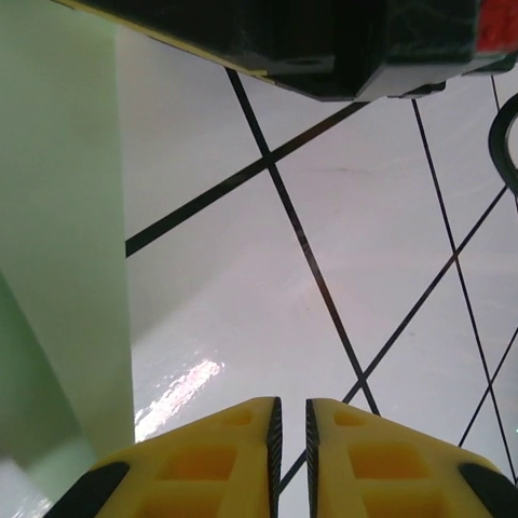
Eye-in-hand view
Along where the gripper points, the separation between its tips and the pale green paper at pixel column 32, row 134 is 0.029 m.
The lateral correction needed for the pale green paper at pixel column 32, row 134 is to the left.
